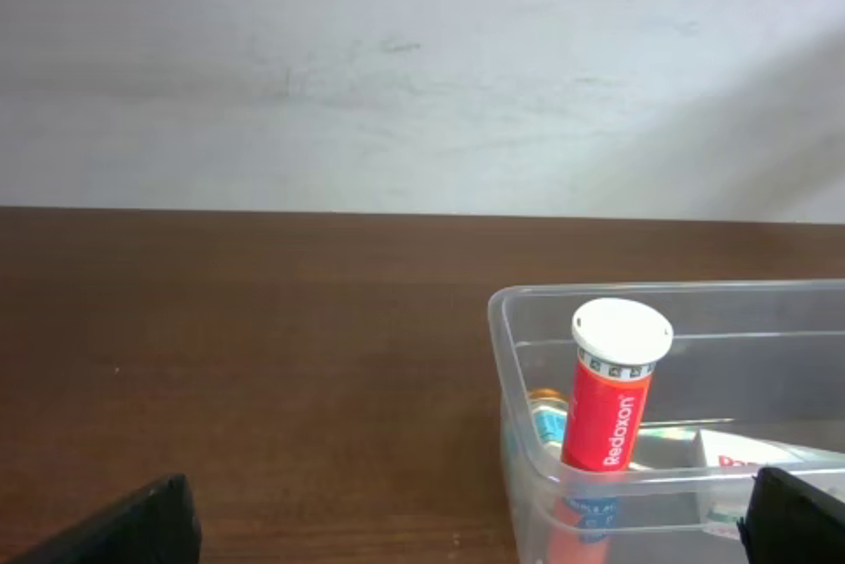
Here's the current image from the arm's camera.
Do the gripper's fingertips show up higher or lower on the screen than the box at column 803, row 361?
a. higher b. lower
b.
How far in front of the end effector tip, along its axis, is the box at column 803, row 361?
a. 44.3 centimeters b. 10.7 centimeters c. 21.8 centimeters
c.
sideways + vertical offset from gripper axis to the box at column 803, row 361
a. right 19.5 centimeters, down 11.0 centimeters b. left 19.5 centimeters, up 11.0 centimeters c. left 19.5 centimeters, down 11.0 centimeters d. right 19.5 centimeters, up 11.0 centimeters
a.
